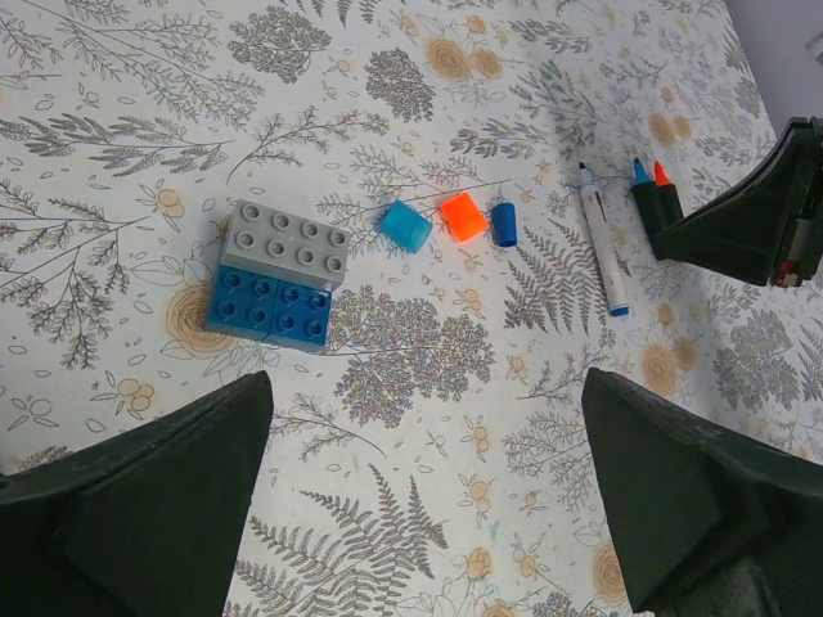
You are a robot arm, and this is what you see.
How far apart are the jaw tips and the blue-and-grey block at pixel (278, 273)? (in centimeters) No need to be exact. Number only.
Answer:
17
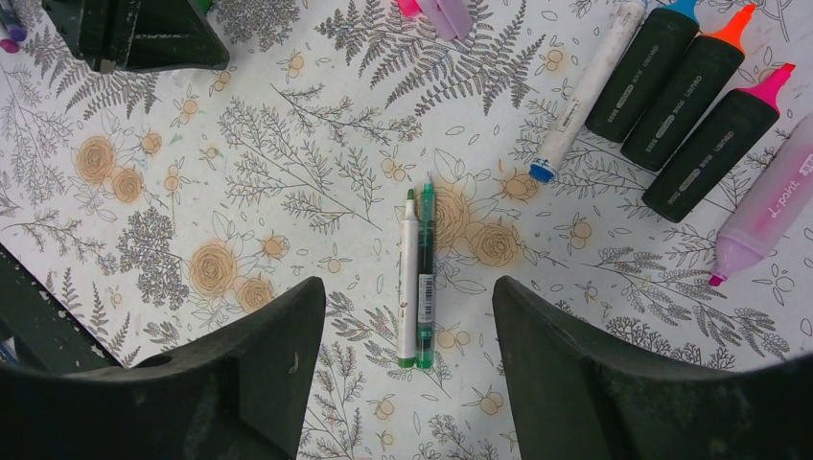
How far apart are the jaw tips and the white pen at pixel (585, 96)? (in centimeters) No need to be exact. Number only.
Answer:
17
